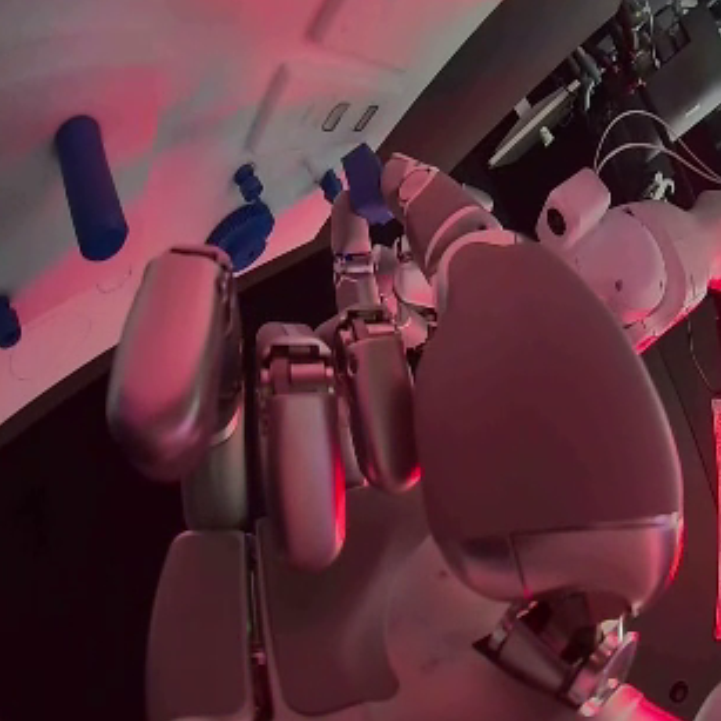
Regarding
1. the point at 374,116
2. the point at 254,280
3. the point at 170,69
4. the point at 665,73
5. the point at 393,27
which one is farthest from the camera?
the point at 665,73

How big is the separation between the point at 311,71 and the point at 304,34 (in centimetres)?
2.1

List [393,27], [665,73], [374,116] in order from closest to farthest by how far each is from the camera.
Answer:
[393,27]
[374,116]
[665,73]

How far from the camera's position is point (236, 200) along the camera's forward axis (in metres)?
0.21

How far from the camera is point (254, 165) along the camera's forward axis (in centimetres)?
18.7

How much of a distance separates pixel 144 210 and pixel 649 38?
148.4 centimetres

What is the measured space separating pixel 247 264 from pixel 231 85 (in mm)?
143

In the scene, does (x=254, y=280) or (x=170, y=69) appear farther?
(x=254, y=280)

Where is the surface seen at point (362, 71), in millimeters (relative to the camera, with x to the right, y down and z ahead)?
(-4, -141, 161)

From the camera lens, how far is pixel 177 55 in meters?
0.09

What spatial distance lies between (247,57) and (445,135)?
1.227 feet

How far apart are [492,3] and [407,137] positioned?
168mm

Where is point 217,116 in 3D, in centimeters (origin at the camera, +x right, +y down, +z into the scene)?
(-7.5, -9.2, 13.0)

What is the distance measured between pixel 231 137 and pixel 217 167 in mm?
20

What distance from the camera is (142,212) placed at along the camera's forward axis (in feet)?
0.48

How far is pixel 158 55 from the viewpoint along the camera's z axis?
0.269 feet

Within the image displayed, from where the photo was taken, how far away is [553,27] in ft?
0.84

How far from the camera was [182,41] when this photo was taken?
3.30 inches

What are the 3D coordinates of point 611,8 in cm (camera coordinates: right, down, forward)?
(41.0, -46.8, 27.0)

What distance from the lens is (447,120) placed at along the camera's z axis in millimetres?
356

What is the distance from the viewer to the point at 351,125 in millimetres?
208

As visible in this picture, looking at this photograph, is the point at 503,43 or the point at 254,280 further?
the point at 254,280

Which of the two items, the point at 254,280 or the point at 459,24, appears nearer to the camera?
the point at 459,24
